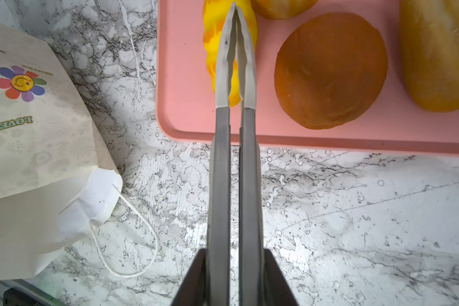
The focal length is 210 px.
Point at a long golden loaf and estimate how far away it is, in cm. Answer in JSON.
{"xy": [450, 34], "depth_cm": 14.4}
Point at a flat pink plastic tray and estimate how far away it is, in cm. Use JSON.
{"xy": [186, 98], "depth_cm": 26.0}
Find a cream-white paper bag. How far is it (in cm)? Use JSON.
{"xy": [11, 150], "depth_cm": 20.4}
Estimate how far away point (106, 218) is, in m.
0.304
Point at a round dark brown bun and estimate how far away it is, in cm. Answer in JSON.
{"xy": [331, 69], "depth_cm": 16.7}
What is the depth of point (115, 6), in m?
0.295
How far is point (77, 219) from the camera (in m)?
0.308
